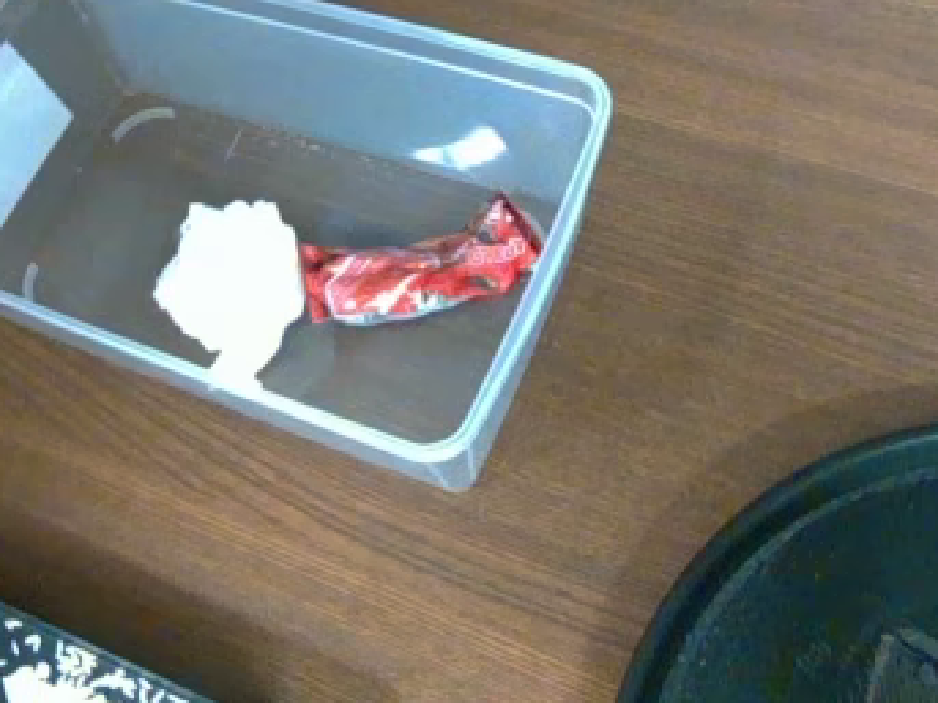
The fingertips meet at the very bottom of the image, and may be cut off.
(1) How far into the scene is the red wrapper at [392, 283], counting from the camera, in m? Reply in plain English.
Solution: The depth of the red wrapper at [392, 283] is 0.432 metres.
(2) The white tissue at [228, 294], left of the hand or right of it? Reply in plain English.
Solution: With the gripper as reference, the white tissue at [228, 294] sits to the left.
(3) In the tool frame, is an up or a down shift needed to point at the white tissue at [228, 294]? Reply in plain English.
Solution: In the tool frame, the vertical direction toward the white tissue at [228, 294] is down.
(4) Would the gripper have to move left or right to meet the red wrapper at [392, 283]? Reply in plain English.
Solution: To bring the tool in line with the red wrapper at [392, 283], nudge it left.
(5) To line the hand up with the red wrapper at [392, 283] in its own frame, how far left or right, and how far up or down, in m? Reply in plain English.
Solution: The sideways and vertical offset from the gripper's axis to the red wrapper at [392, 283] is 0.026 metres left and 0.080 metres down.
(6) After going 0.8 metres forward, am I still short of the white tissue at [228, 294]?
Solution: no
